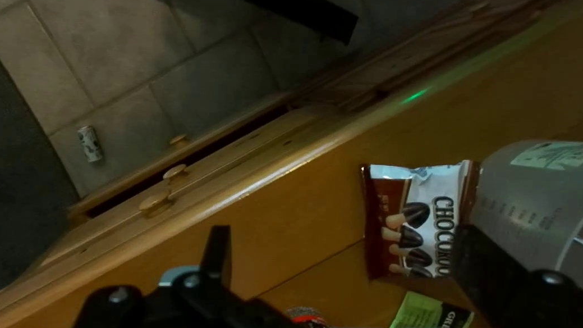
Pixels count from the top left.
Width-wise, the brown packet at pixel (x=418, y=198) comes in at 7.1 centimetres.
From where the picture was taken, the brown packet at pixel (x=418, y=198) is about 30.6 centimetres away.
